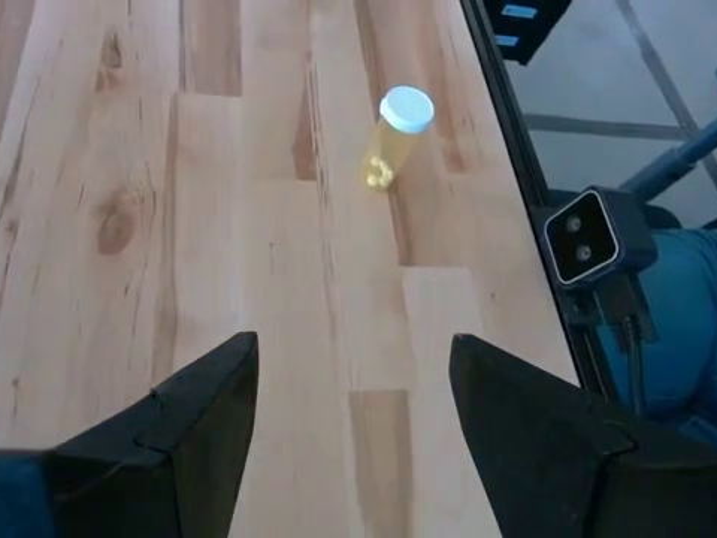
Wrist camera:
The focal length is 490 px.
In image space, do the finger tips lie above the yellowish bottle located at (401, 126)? No.
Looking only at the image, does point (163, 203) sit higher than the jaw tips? Yes.
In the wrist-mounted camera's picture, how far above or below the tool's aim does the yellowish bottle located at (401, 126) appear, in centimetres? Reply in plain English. In the gripper's frame, the yellowish bottle located at (401, 126) sits relative to its pointing line, up or down, at 4.1 cm up.
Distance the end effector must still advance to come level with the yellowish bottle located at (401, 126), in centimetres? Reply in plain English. To be level with the yellowish bottle located at (401, 126), the gripper must still advance 16.2 cm.
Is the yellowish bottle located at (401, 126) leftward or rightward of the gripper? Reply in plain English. Compared with the jaws, the yellowish bottle located at (401, 126) is off to the right.
